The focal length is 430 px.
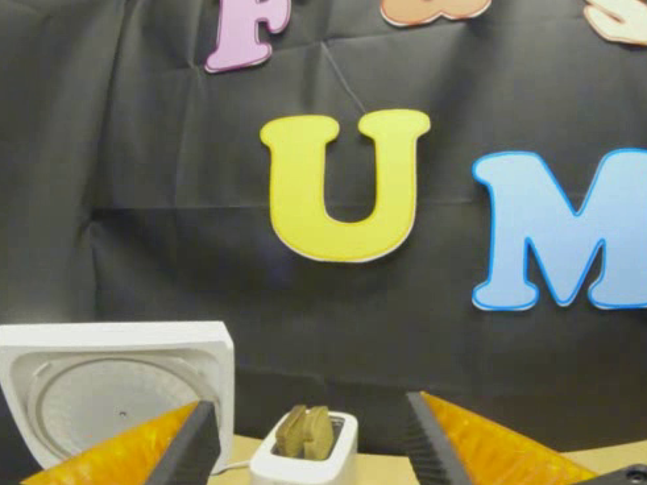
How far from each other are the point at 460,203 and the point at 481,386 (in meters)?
0.388

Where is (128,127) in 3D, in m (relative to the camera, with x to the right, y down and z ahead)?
(-0.516, -0.343, 0.990)

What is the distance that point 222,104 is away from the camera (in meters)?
0.909

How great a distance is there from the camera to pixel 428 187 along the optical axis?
2.442 ft

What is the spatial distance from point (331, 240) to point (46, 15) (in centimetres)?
101.7

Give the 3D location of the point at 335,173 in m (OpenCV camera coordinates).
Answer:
(0.024, -0.154, 0.815)

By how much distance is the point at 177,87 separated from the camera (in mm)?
963

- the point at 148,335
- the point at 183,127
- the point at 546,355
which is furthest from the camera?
the point at 183,127

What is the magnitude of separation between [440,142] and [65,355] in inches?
27.57

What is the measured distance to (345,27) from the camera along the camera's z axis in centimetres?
82.0

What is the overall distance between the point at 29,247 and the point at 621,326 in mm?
1240

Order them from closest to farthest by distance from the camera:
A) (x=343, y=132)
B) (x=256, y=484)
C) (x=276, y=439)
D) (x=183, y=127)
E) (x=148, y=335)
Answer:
1. (x=148, y=335)
2. (x=256, y=484)
3. (x=276, y=439)
4. (x=343, y=132)
5. (x=183, y=127)

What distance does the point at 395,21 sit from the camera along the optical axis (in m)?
0.779

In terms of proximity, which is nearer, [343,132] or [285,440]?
[285,440]

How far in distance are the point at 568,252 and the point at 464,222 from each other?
0.655 feet

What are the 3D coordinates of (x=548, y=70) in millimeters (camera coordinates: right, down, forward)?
(434, -362, 655)

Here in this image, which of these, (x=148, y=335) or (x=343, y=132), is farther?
(x=343, y=132)

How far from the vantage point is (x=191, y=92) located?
94.5 cm

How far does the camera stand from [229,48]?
3.031 feet

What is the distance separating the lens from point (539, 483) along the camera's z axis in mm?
83

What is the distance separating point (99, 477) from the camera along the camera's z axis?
0.088 m

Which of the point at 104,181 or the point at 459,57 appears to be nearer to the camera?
the point at 459,57

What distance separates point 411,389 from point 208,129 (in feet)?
2.527
